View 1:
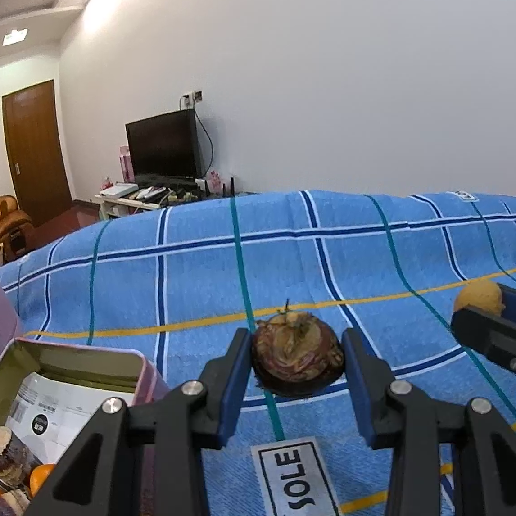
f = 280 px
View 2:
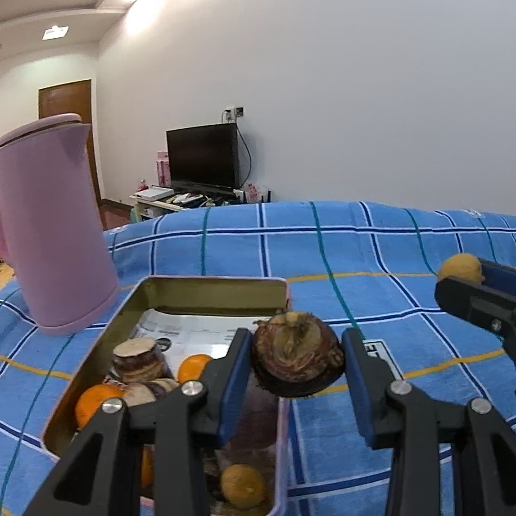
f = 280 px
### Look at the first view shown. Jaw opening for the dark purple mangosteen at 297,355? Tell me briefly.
Roughly 3.7 centimeters.

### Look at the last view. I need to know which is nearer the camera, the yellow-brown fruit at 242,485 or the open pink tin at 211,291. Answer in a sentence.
The closer one is the yellow-brown fruit.

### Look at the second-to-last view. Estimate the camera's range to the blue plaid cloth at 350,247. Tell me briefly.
Looks like 26.9 centimeters.

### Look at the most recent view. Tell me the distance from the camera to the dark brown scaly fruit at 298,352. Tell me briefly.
Around 10.3 centimeters.

